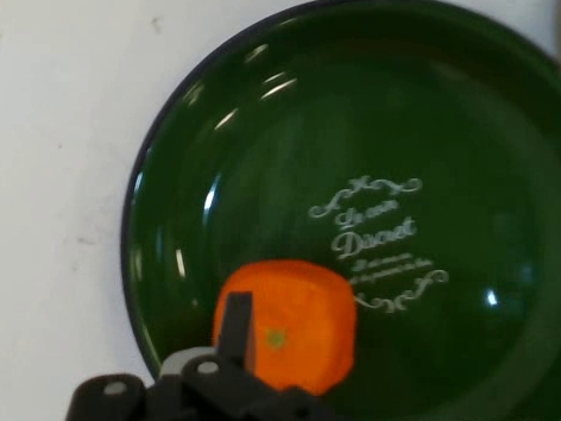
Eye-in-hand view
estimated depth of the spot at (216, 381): 12.6cm
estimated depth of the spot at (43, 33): 39.6cm
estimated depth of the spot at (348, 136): 34.8cm
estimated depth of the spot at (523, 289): 31.9cm
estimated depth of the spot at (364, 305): 33.9cm
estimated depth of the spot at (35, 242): 38.2cm
